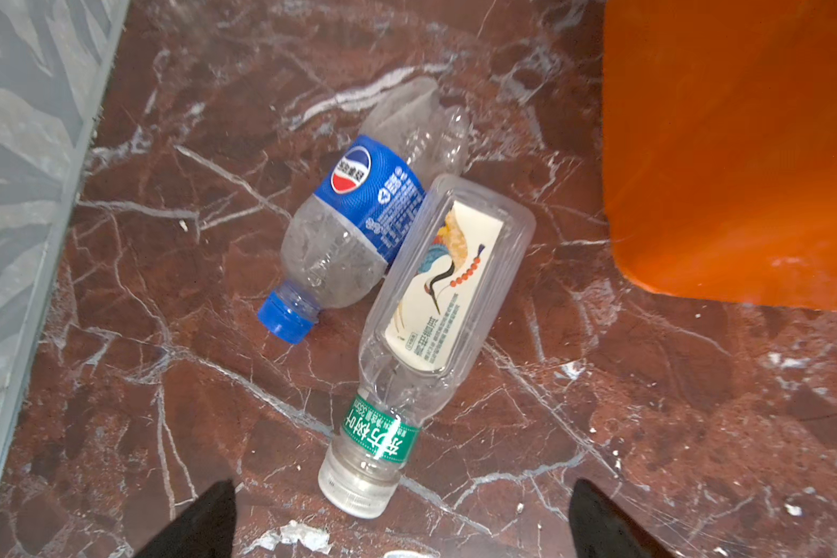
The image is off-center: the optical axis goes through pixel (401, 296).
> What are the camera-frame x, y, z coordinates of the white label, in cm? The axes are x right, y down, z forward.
(1.2, 1.1, 16.8)
